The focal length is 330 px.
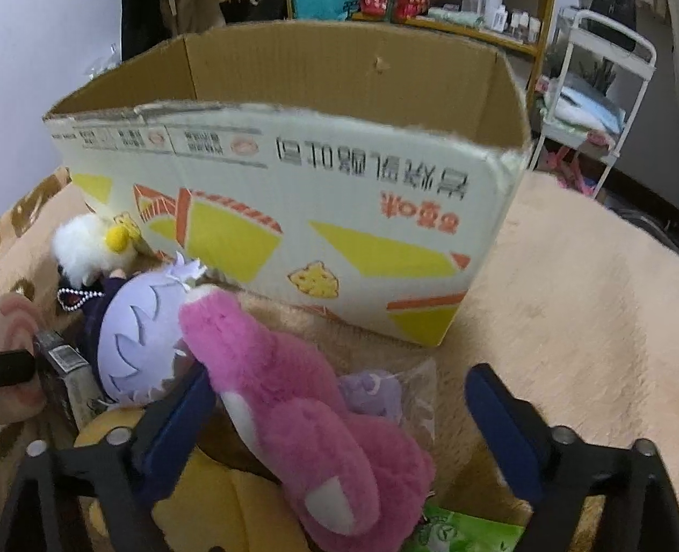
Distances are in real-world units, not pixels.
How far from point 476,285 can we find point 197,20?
103.7 cm

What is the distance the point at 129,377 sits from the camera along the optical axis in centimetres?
11.0

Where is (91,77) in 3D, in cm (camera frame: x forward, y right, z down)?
(69.6, -80.3, -63.8)

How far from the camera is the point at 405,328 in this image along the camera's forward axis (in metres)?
0.152

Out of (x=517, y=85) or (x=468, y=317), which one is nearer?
(x=517, y=85)

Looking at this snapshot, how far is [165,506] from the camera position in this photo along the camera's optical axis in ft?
0.268

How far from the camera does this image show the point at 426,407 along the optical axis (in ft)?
0.475

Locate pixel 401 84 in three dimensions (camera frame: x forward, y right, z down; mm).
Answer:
(190, 41, -127)

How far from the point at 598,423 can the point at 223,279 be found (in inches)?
9.07

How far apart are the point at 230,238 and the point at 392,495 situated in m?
0.121

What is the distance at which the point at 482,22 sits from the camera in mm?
587

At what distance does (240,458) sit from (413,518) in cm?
8.4

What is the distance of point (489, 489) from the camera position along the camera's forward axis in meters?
0.119

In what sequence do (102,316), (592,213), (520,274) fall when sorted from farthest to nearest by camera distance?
(592,213), (520,274), (102,316)

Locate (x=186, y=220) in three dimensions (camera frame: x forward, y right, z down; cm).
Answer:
(14.5, -7.3, -2.6)

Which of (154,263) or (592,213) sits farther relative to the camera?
(592,213)

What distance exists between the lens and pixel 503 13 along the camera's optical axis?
0.570 metres

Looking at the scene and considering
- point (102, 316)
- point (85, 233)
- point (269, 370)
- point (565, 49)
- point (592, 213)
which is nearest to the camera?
point (269, 370)

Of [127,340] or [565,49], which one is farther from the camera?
[565,49]

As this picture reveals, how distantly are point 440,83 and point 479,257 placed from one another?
14.3cm

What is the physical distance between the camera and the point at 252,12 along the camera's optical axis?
772 mm

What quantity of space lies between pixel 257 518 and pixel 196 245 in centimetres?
13.0

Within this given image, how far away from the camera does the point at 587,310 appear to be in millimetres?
170
